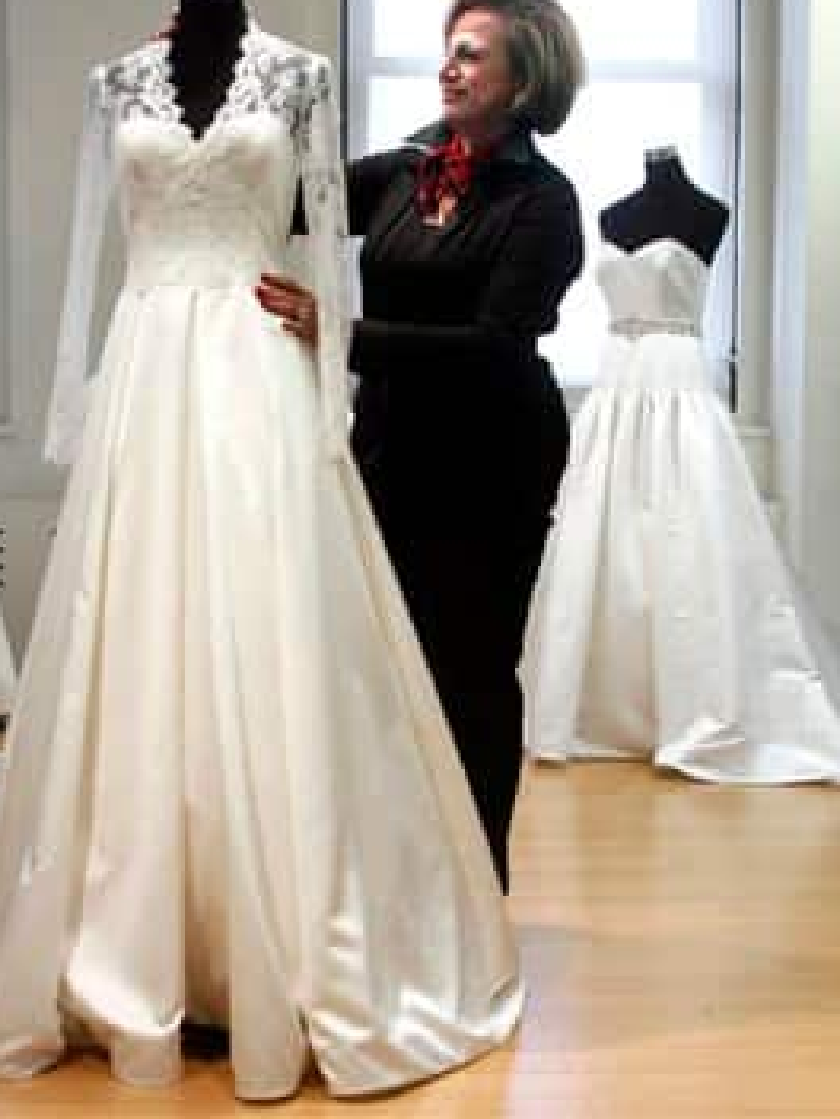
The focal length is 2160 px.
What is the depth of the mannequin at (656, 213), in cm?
532.8
